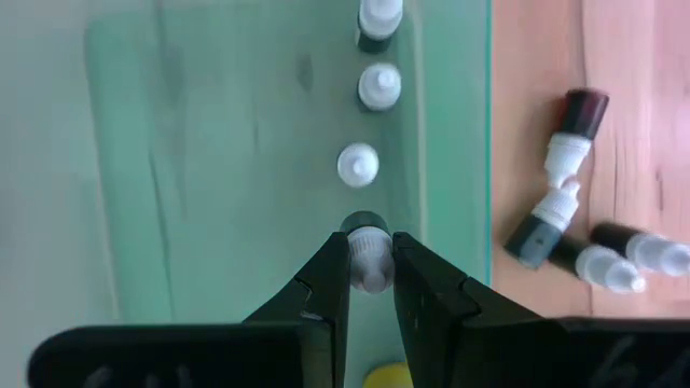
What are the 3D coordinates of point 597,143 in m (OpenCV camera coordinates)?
(0.135, -0.025, 0.184)

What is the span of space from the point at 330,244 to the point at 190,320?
0.452ft

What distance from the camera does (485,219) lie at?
0.187 meters

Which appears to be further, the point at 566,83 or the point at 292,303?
the point at 566,83

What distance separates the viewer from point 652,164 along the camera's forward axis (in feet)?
0.610

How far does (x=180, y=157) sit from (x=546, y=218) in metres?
0.187

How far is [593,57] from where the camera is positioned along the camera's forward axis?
0.588 feet

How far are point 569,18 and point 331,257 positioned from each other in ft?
0.598

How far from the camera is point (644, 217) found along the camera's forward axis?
189mm

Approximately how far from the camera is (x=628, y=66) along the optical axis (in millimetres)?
180

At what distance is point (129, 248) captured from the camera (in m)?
0.186

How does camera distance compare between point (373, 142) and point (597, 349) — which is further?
point (373, 142)

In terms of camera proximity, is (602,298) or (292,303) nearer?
(292,303)

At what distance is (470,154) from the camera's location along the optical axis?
18.3cm

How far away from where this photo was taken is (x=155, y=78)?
0.177 m

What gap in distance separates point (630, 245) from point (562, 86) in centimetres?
8.5

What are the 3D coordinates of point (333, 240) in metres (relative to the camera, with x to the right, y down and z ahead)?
(-0.003, 0.014, 0.098)

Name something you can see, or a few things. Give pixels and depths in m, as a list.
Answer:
- flat translucent green tray (216, 162): 0.182 m
- tiny white-capped plastic bottle (367, 247): 0.101 m
